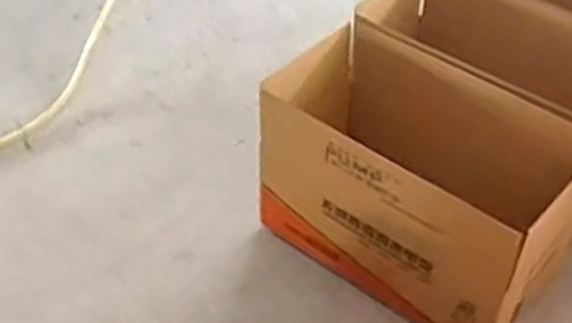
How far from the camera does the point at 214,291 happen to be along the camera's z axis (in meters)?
1.02

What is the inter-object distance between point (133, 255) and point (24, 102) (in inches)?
12.69

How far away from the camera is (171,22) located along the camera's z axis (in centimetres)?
138.7

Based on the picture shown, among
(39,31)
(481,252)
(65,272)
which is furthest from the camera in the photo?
(39,31)

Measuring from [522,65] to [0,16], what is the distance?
809 millimetres

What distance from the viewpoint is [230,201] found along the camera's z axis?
1.11 metres

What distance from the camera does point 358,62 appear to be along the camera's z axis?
3.419ft

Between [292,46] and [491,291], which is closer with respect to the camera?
[491,291]

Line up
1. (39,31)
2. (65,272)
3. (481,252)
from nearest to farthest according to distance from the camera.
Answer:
(481,252), (65,272), (39,31)

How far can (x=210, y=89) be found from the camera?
4.148ft

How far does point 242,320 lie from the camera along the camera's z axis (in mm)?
995

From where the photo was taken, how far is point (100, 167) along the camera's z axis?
1165mm

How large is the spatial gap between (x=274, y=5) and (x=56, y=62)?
0.38 meters

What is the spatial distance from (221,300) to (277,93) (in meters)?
0.26

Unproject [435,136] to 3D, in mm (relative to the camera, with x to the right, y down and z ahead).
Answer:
(181, -30, 1032)

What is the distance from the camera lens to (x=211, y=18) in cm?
140.7

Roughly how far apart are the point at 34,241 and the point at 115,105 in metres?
0.26

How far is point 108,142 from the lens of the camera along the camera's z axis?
47.12 inches

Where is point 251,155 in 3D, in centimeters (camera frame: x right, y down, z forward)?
(-4.6, -0.8, 115.4)

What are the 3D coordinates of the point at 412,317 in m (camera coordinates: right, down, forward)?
(0.144, 0.178, 0.972)

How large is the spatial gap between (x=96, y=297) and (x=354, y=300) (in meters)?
0.30

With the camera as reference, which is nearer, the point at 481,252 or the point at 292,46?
the point at 481,252

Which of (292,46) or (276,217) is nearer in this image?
(276,217)
